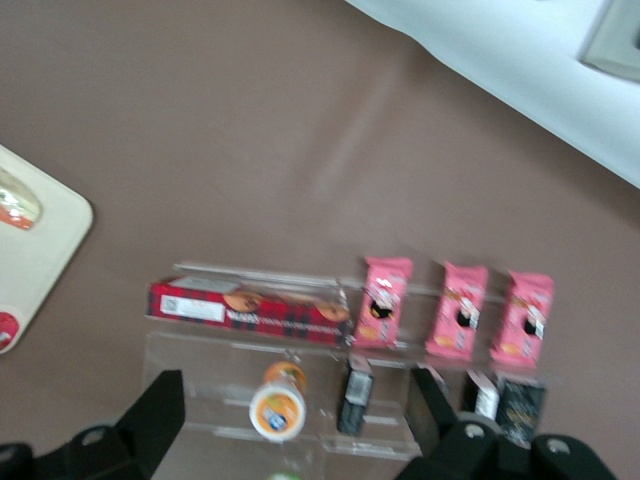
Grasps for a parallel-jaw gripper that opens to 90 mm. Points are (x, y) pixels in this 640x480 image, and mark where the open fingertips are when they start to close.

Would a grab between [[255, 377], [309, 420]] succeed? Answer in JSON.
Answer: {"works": true}

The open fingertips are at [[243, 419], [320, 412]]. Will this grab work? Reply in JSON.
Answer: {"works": true}

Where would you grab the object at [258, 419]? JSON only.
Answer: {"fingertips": [[246, 393], [314, 410]]}

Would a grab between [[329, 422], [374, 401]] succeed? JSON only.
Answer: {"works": true}

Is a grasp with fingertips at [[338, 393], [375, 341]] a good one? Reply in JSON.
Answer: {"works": false, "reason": "finger_hits_object"}

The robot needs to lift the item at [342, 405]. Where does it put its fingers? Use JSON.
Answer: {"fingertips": [[328, 386], [374, 395]]}

